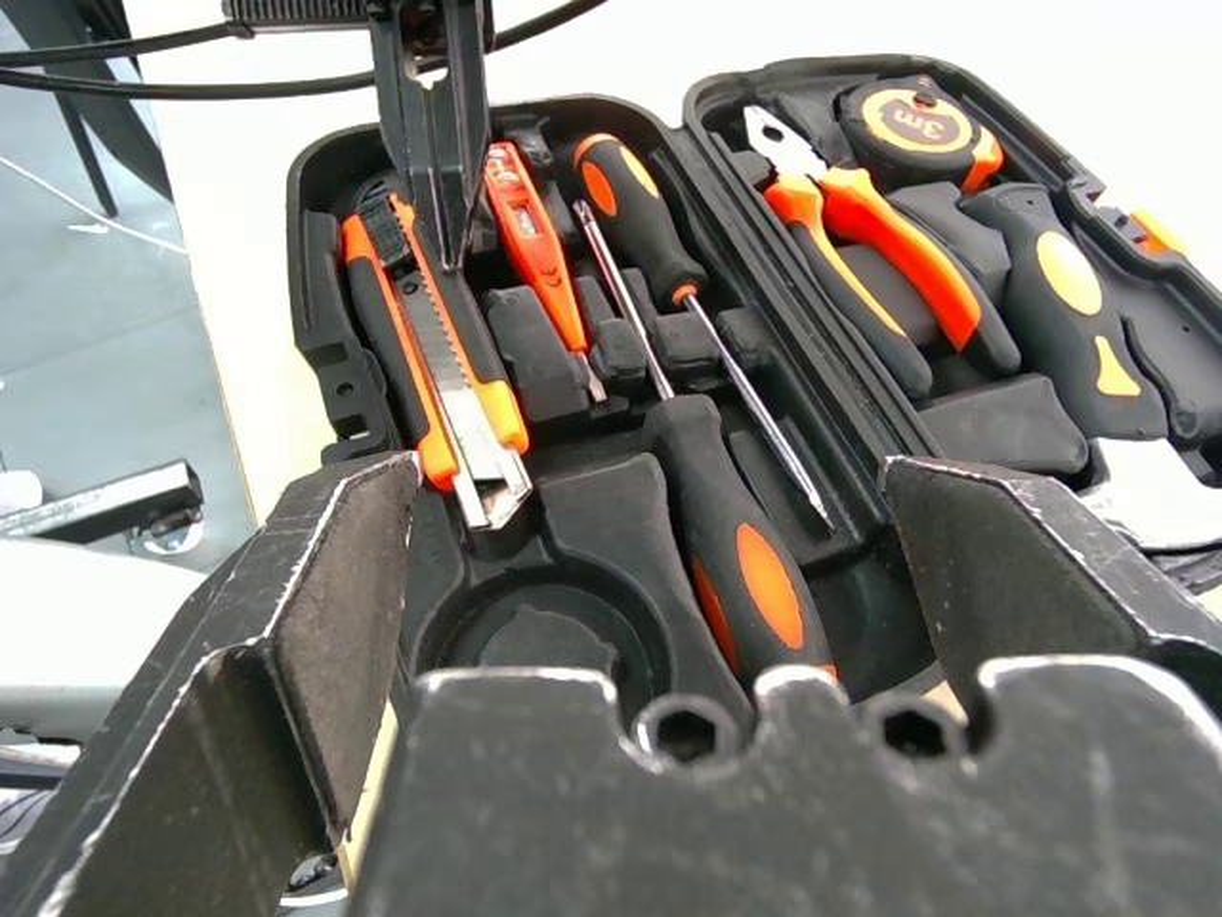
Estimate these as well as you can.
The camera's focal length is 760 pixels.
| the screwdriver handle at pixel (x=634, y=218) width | 2 cm |
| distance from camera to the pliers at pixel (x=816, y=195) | 27 cm |
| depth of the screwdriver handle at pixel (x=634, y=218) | 27 cm |
